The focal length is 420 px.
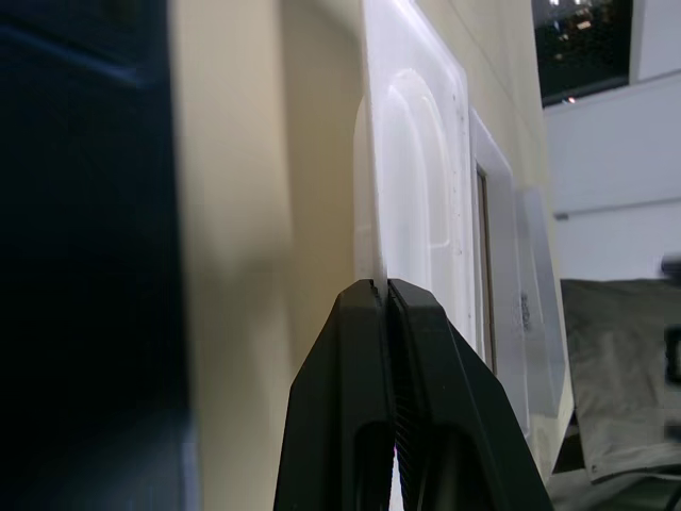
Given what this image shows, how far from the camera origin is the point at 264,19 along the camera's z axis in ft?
0.404

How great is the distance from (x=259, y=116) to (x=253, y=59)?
1.7 centimetres

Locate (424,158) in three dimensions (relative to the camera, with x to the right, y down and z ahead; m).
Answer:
(0.037, -0.043, 0.183)

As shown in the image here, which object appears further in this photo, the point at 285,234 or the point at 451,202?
the point at 451,202

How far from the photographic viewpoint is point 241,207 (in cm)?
10.6

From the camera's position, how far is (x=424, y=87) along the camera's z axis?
175mm

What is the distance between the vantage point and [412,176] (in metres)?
0.173

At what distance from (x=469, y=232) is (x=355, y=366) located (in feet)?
0.527

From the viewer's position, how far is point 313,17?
143 mm

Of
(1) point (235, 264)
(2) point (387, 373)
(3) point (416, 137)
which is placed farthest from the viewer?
(3) point (416, 137)

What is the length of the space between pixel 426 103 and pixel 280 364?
127mm

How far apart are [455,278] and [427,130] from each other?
6.9 cm

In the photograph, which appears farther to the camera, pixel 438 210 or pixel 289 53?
pixel 438 210

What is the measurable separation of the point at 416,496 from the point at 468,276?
0.156 m

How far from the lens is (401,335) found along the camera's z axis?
0.074 metres

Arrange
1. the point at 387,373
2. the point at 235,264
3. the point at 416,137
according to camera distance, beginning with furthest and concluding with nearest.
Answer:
the point at 416,137
the point at 235,264
the point at 387,373

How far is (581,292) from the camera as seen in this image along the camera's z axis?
92.4 cm

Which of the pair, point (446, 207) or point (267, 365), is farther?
point (446, 207)

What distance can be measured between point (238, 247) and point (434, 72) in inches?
5.10

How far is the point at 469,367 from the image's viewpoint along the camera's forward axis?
2.77 inches

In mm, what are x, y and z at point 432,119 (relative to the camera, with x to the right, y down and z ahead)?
(40, -60, 182)

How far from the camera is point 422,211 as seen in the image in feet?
0.587

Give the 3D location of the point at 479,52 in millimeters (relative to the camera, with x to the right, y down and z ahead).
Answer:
(123, -181, 367)
